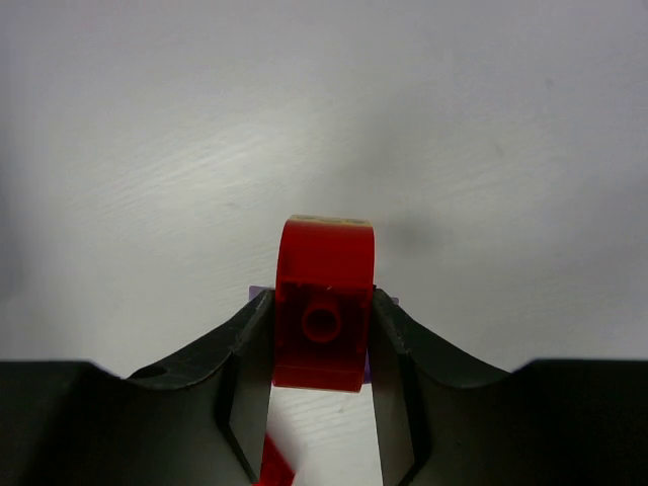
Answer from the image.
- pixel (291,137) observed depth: 0.231 meters
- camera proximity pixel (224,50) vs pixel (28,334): pixel (224,50)
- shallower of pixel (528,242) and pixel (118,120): pixel (528,242)
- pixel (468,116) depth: 0.211 meters
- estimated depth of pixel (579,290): 0.210 meters
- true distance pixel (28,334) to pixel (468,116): 0.332 meters
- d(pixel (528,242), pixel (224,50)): 0.204 meters
